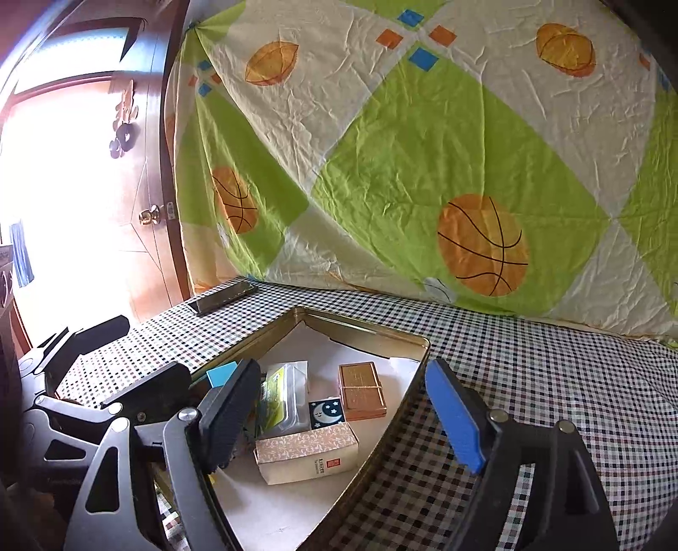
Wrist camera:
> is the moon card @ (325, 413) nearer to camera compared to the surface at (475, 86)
Yes
